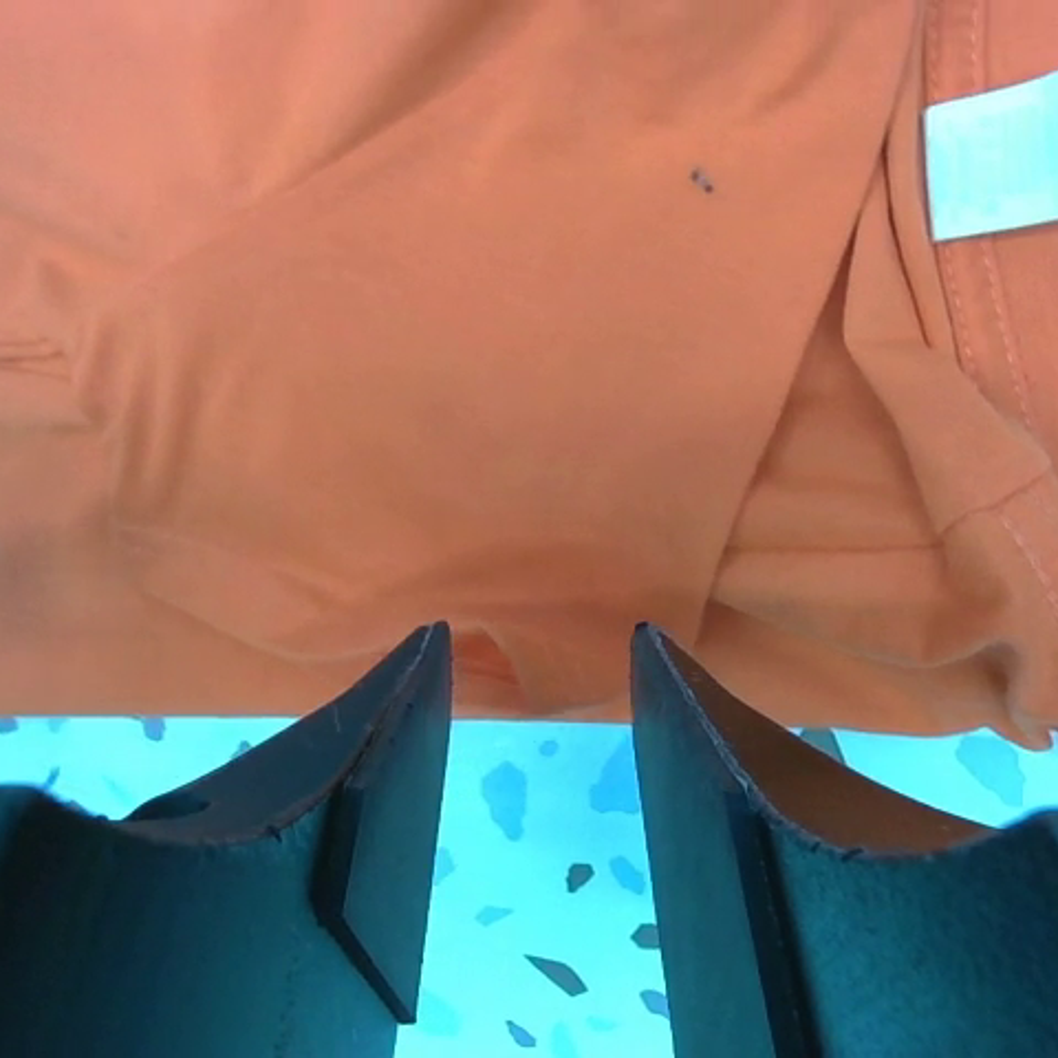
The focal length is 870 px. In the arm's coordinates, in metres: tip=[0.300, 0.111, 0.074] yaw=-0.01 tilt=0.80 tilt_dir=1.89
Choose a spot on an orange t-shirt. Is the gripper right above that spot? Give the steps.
Orange t-shirt: pixel (311, 329)
Where the gripper would land: (613, 591)
Gap right in the picture ≈ -0.077 m
Gap up in the picture ≈ 0.061 m
Picture right, in the arm's axes = (cos(yaw), sin(yaw)) = (cos(-0.01), sin(-0.01)) = (1.000, -0.010)
Picture up, in the arm's axes = (-sin(yaw), cos(yaw)) = (0.010, 1.000)
Move = gap right × picture right + gap up × picture up = -0.077 × (1.000, -0.010) + 0.061 × (0.010, 1.000) = (-0.076, 0.062) m
Goal = tip + move = (0.300, 0.111) + (-0.076, 0.062) = (0.224, 0.173) m
Length of the move = √((-0.076)² + 0.062²) = 0.098 m
Lined up (within 0.02 m)? 0.098 ≥ 0.02, so no
